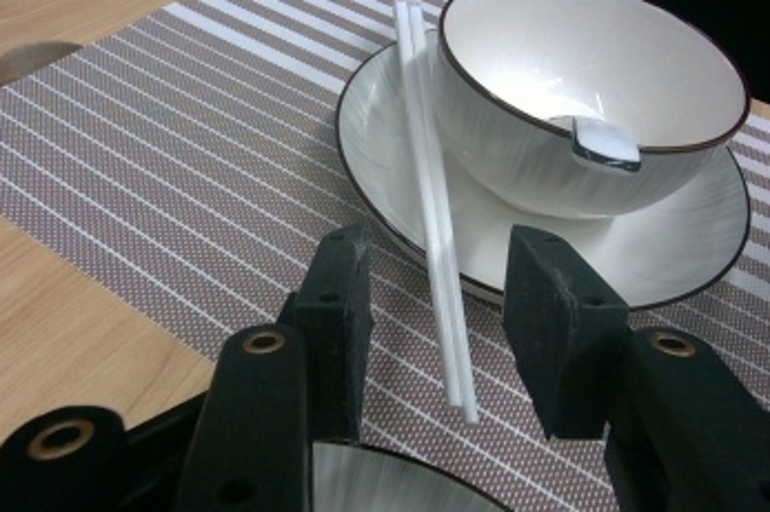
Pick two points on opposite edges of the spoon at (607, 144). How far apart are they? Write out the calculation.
Real size: about 1.8 cm
Opposite edges: (570, 133), (641, 154)
Size in pixels = sqrt((641 - 570)^2 + (154 - 133)^2) = 74 px
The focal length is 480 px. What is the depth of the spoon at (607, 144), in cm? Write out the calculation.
Distance = focal length * real size / size in pixels = 480 * 1.8 / 74 = 11.7 cm
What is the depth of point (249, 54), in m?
0.277
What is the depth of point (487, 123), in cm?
15.8
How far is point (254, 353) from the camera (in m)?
0.068
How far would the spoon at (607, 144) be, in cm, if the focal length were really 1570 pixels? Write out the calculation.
Distance = focal length * real size / size in pixels = 1570 * 1.8 / 74 = 38.2 cm
